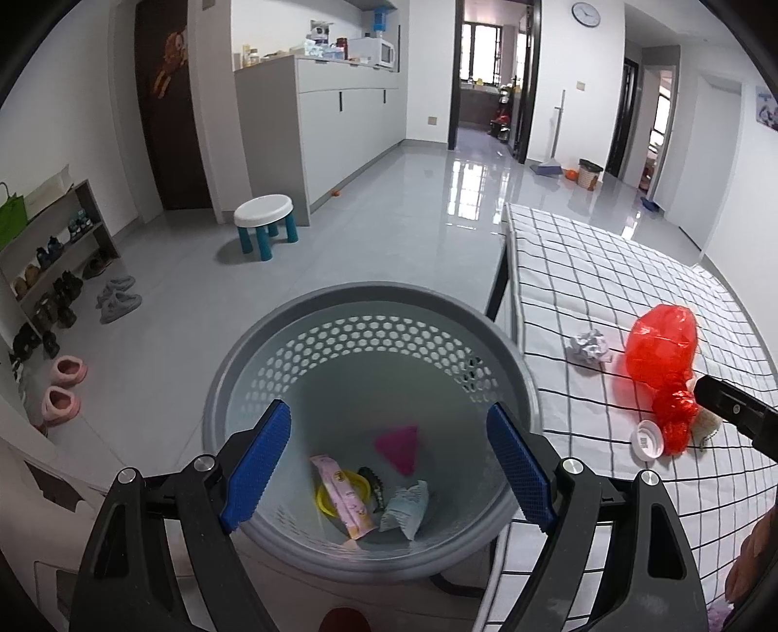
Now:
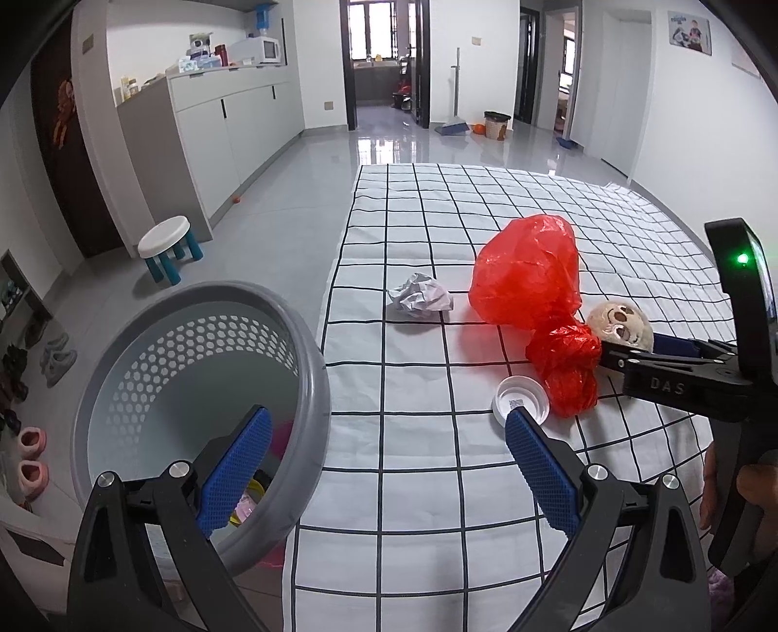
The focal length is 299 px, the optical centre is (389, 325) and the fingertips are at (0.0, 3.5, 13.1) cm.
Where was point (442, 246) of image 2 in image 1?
[593, 305]
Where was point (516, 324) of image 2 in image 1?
[651, 383]
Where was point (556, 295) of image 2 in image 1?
[681, 367]
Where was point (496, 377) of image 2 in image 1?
[633, 419]
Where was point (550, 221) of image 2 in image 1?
[687, 314]
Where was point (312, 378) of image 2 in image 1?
[536, 401]
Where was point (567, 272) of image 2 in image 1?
[691, 352]
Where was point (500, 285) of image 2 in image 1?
[648, 352]
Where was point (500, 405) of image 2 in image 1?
[638, 440]
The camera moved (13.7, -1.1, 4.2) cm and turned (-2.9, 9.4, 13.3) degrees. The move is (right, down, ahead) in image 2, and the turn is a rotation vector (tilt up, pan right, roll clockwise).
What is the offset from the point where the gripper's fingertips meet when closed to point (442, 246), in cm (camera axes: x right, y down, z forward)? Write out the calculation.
In image 1: (593, 305)
Lens distortion: too large to triangulate
Depth ≈ 31.6 cm
Right of the camera ≈ 5.7 cm
Down from the camera ≈ -8.7 cm
Offset = (right, down, depth) - fingertips = (5.7, -8.7, 31.6) - (0.0, 3.5, 13.1) = (5.7, -12.2, 18.5) cm
Between the fingers? no
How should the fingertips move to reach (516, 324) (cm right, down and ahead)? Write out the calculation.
In image 1: (651, 383)
Lens distortion: too large to triangulate
Depth ≈ 21.5 cm
Right of the camera ≈ 9.7 cm
Down from the camera ≈ -0.1 cm
Offset = (right, down, depth) - fingertips = (9.7, -0.1, 21.5) - (0.0, 3.5, 13.1) = (9.7, -3.6, 8.4) cm
Between the fingers? no
